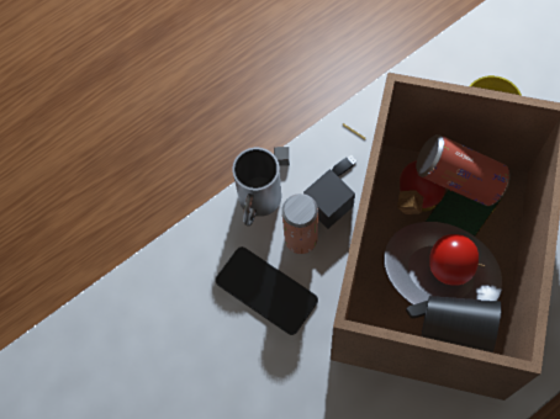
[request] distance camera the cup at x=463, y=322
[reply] Roughly 115 cm.
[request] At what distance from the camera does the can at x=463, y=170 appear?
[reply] Roughly 124 cm from the viewpoint.
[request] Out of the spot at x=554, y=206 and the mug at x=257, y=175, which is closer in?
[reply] The spot at x=554, y=206, by the look of it.
